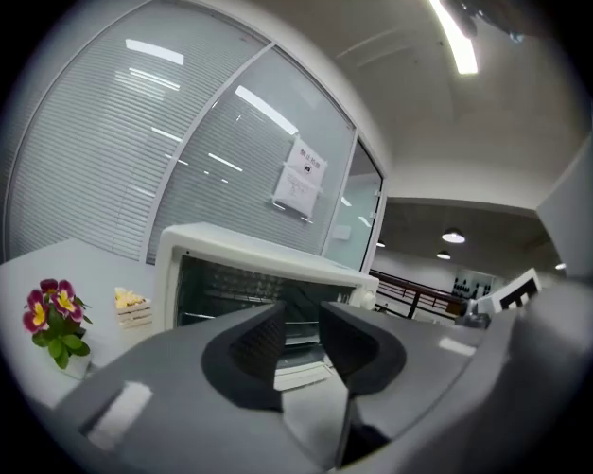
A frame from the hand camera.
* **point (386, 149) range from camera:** 163.6 cm
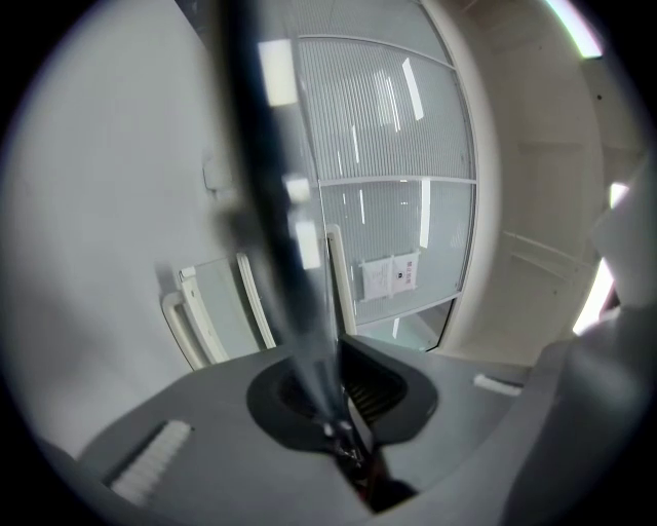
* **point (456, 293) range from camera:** 129.1 cm
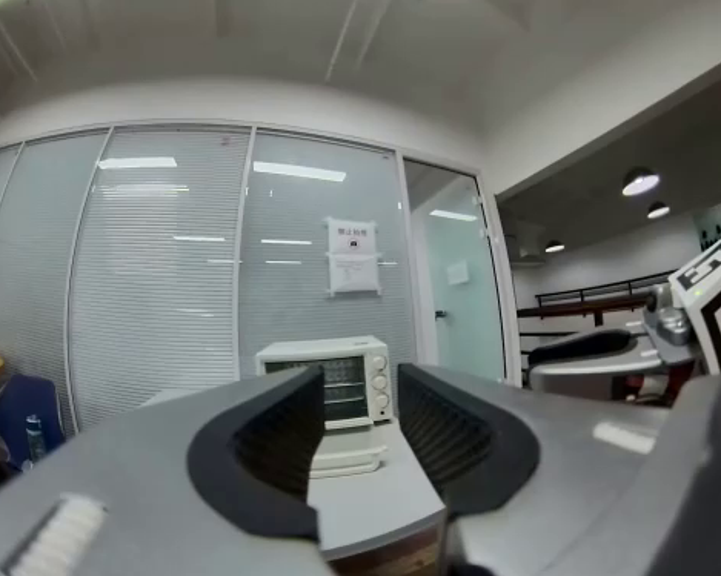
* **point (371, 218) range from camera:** 145.3 cm
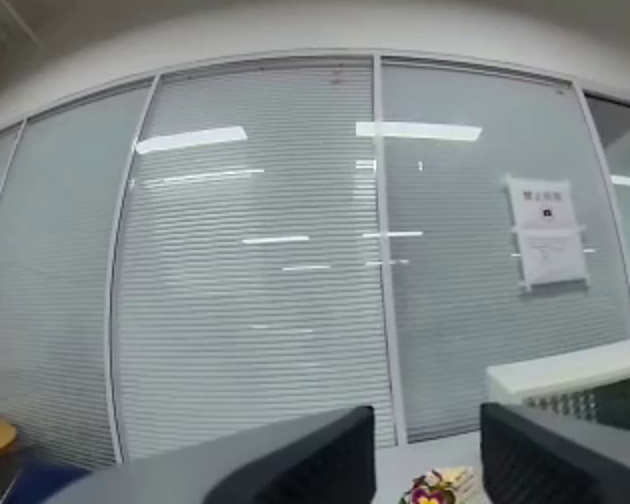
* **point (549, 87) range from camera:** 109.4 cm
